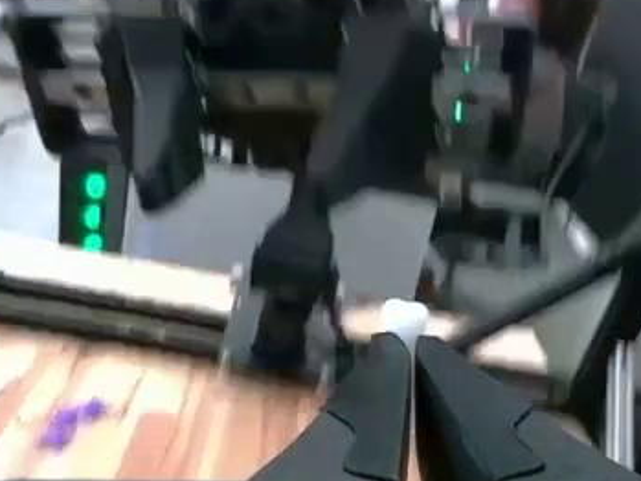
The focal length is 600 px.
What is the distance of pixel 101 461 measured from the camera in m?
0.504

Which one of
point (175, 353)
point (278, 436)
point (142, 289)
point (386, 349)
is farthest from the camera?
point (142, 289)

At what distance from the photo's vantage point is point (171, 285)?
2.485 ft

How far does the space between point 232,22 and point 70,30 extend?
2.35 inches

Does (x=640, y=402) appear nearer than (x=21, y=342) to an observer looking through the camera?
No

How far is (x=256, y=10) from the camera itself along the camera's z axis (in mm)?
223

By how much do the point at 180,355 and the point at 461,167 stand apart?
494mm

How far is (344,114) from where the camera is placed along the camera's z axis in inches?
6.84

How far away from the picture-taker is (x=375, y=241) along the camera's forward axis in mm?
1615

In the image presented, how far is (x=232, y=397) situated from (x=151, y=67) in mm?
464

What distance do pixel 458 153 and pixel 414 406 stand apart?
0.516 ft

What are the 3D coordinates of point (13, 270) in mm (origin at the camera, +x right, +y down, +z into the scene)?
(-355, 36, 710)

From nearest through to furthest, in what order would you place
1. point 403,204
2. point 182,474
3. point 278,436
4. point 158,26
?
1. point 158,26
2. point 182,474
3. point 278,436
4. point 403,204

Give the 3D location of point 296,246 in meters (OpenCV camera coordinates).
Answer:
(-0.023, 0.007, 0.599)

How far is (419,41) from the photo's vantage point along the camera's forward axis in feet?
0.665

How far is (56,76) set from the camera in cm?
22.9

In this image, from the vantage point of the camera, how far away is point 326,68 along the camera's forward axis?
0.733 ft

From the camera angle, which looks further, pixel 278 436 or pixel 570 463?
pixel 278 436

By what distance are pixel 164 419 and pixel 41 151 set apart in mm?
3204

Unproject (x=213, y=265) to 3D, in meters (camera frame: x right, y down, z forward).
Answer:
(-0.284, 0.068, 1.623)

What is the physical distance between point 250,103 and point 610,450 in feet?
1.830

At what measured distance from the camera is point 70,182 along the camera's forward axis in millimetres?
2150

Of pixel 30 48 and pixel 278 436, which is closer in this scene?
pixel 30 48
